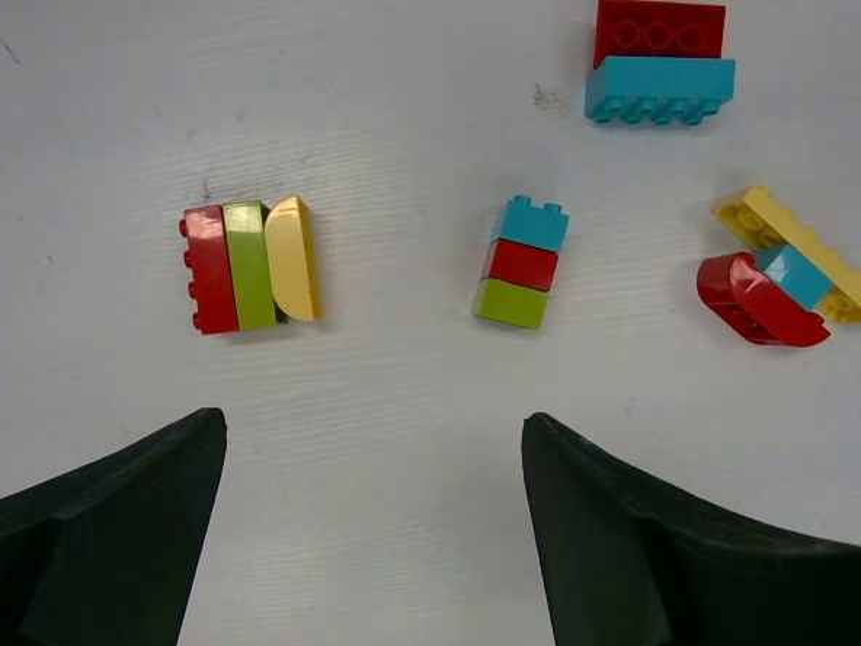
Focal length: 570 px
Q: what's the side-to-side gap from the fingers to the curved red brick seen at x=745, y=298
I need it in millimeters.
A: right by 182
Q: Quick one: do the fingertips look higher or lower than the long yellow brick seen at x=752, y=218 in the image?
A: lower
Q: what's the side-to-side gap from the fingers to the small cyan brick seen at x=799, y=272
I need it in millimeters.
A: right by 209
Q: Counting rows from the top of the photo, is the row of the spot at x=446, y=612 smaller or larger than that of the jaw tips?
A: larger
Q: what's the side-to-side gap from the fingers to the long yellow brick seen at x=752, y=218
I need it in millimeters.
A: right by 191
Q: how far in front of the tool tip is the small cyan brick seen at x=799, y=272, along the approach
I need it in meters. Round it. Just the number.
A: 0.13
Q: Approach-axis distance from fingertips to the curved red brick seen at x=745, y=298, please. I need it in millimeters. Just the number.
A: 120
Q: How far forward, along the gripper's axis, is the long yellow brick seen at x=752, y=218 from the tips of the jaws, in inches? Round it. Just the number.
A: 6
